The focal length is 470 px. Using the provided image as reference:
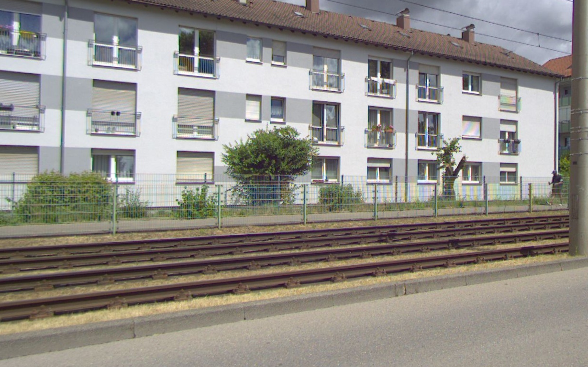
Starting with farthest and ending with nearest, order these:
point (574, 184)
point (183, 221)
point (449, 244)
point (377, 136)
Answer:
point (377, 136)
point (183, 221)
point (449, 244)
point (574, 184)

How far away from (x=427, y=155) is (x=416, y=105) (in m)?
2.92

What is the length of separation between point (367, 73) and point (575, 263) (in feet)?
65.3

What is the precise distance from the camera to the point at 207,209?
15.0 metres

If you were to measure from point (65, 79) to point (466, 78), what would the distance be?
2224 cm

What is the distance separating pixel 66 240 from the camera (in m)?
10.7

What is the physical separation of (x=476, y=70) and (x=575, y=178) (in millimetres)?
23021

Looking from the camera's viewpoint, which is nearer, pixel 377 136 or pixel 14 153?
pixel 14 153

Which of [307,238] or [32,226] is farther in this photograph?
[32,226]

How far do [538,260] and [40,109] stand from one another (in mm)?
19098

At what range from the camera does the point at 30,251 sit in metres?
9.70

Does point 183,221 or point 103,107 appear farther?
point 103,107

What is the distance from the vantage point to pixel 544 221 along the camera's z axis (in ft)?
45.9

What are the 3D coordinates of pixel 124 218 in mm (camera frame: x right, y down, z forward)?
(-3985, 791, 11643)

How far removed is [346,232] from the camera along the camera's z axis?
12.3 metres

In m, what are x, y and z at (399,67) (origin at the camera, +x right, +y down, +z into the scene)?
(6.14, -6.48, 26.61)

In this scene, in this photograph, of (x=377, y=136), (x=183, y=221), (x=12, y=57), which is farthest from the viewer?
(x=377, y=136)

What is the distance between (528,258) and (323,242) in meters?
4.44

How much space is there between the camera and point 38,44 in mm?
19439

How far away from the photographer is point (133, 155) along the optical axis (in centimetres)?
2097

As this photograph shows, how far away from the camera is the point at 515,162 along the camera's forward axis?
30.6 meters

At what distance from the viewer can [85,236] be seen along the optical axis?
11.0 meters

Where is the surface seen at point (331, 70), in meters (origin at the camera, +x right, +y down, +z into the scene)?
(2.02, -5.78, 24.83)
